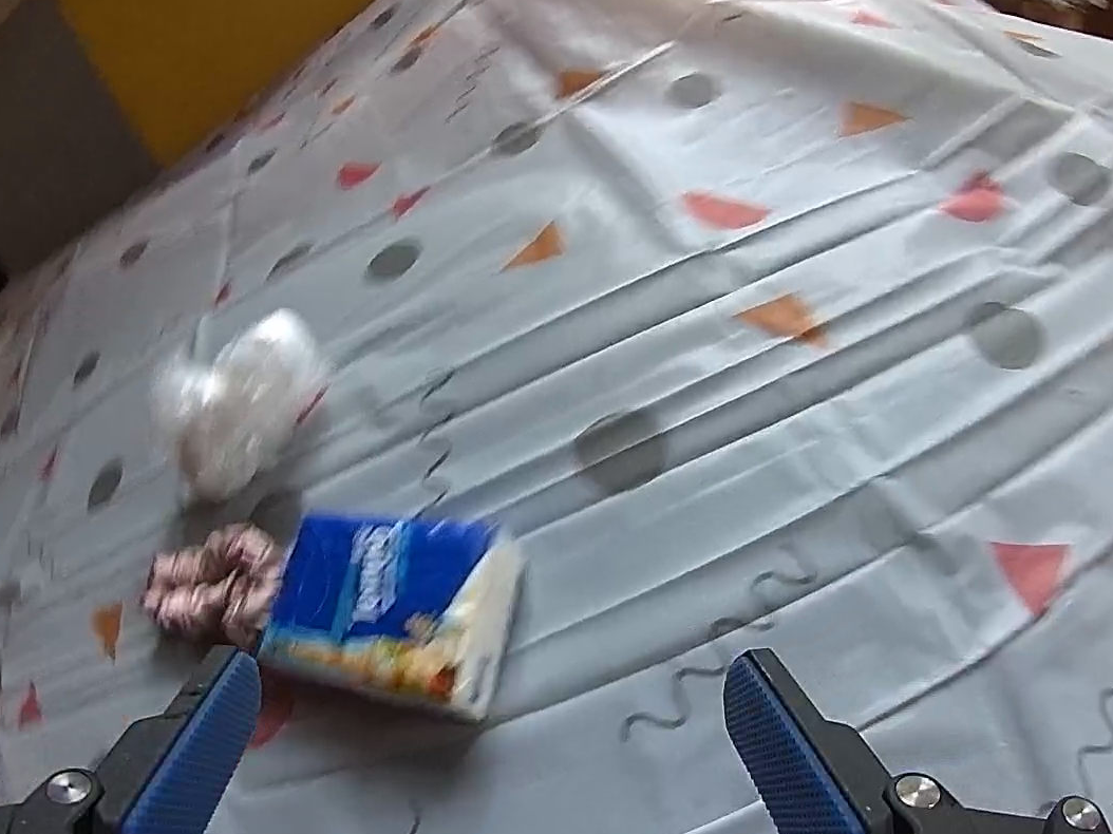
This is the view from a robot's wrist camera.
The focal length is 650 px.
After turning this image a quarter turn counterclockwise, is the pink satin scrunchie above or below the blue tissue pack?
below
Is it untrue that the blue tissue pack is not right of the pink satin scrunchie?
yes
